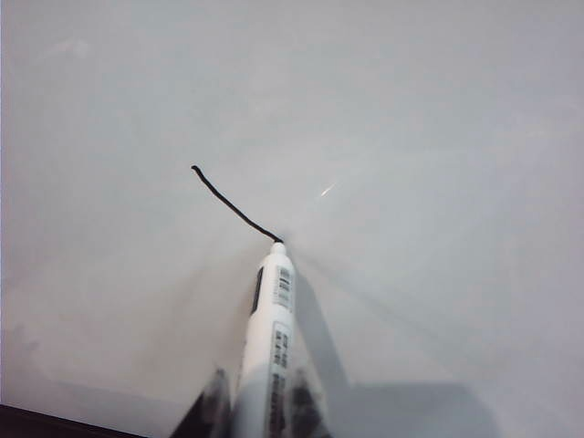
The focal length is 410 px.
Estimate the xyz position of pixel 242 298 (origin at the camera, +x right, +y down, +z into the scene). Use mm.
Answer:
(-26, 38, 195)

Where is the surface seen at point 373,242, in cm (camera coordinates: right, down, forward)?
(3.1, 1.0, 16.6)

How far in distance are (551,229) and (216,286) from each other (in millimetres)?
138

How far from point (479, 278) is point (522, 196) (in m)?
0.04

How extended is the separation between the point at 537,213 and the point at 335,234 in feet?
0.24

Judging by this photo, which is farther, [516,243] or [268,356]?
[516,243]

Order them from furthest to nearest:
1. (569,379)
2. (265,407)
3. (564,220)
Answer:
(569,379) > (564,220) > (265,407)

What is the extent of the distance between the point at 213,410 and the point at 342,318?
11.1 cm

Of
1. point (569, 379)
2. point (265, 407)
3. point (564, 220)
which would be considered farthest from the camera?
point (569, 379)

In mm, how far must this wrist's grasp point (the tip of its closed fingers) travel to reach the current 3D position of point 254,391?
12

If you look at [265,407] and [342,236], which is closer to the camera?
[265,407]

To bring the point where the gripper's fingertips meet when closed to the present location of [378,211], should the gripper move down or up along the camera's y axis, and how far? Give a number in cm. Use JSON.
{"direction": "up", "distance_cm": 4.0}

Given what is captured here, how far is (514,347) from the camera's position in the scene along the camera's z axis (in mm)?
169

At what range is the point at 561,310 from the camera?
0.504ft

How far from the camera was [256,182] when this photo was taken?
17.0cm

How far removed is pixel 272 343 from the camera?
120mm

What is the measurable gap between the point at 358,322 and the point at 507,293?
2.46 inches

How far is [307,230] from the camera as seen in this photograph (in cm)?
17.3

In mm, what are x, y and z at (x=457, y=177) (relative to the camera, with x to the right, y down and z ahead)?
(56, -14, 145)

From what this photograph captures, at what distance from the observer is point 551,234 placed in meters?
0.14

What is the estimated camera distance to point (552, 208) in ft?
0.45

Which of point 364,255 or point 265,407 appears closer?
point 265,407

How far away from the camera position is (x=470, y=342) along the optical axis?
17.5cm

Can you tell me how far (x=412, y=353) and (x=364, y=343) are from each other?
0.071ft

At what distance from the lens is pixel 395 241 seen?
16.3 cm

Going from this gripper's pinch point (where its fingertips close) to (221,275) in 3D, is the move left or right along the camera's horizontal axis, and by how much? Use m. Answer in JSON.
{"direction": "left", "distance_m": 0.026}

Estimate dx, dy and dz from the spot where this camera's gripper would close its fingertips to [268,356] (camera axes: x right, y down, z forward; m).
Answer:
(0.001, 0.001, 0.020)
